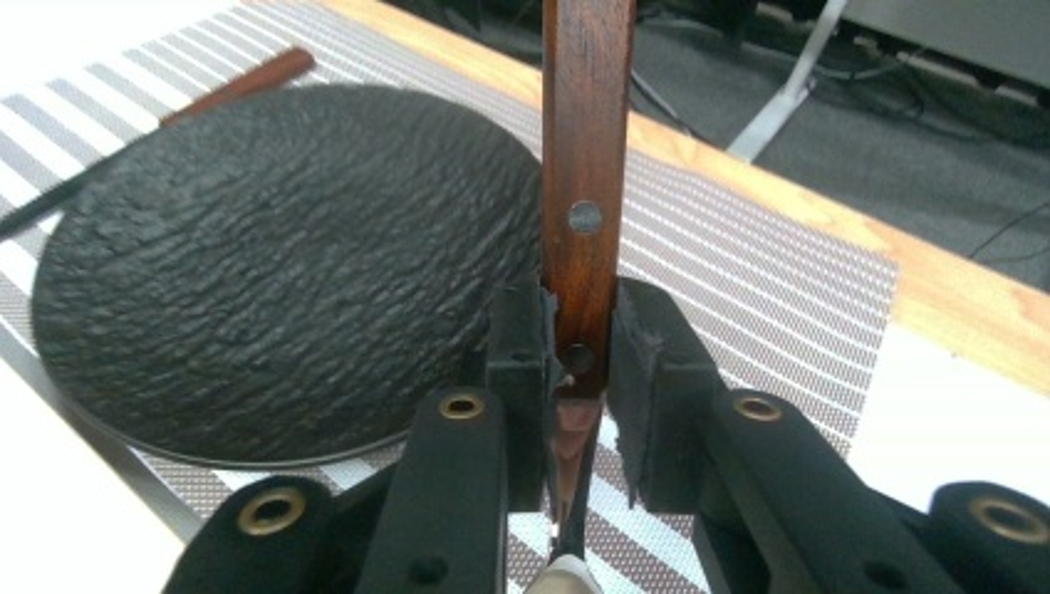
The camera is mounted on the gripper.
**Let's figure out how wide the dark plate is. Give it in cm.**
about 18.0 cm

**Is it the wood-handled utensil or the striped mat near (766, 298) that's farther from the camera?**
the striped mat

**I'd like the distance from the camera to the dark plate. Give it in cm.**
about 23.0 cm

